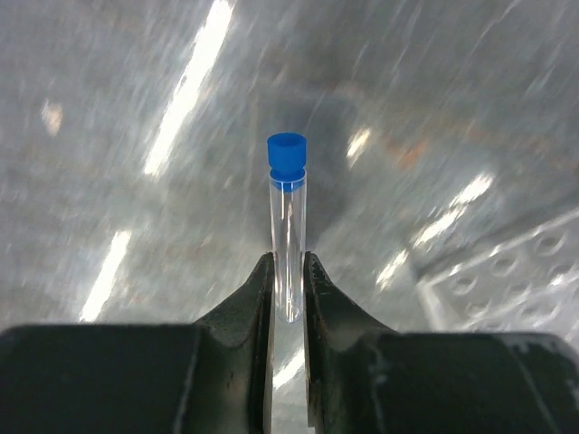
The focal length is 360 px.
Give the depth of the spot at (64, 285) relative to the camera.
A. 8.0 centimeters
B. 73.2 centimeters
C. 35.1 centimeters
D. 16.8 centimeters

D

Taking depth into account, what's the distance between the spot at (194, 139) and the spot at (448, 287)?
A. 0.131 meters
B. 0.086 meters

A

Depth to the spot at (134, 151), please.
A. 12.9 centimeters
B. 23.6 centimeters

A

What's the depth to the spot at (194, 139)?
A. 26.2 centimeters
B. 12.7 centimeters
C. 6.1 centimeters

B

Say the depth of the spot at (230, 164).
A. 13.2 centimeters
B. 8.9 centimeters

A

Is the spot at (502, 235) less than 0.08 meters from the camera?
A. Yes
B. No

B

